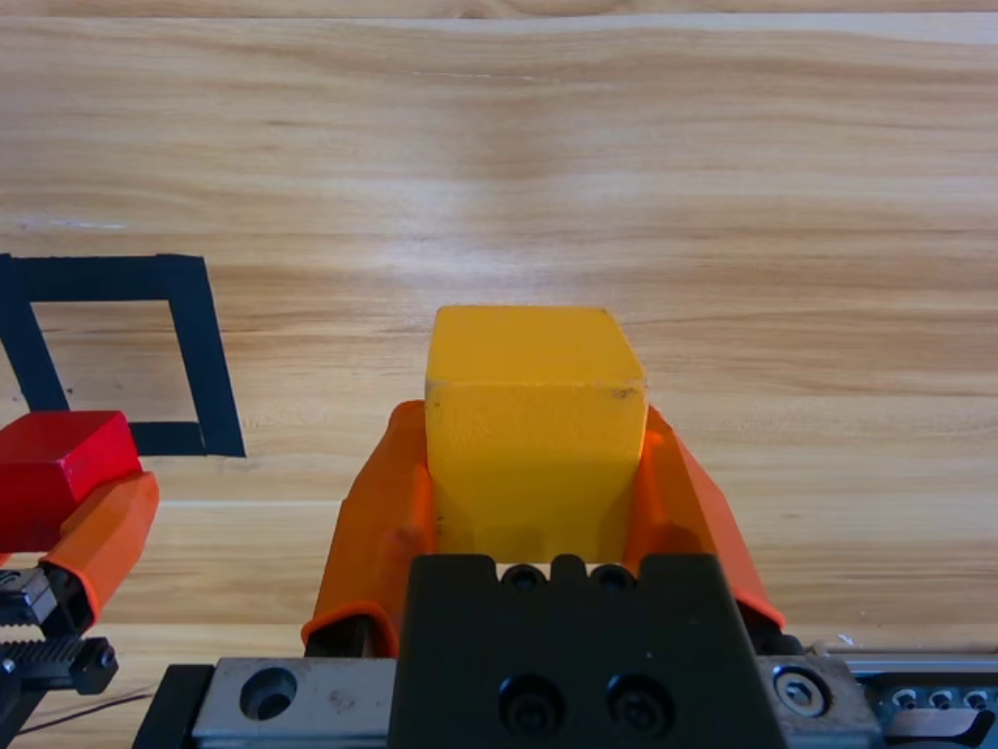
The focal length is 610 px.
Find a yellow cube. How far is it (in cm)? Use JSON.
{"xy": [535, 389], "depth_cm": 11.0}
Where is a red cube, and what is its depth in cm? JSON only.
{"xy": [56, 453], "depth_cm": 21.6}
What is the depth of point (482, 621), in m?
0.073
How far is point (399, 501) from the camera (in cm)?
10.8
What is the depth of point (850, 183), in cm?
24.5
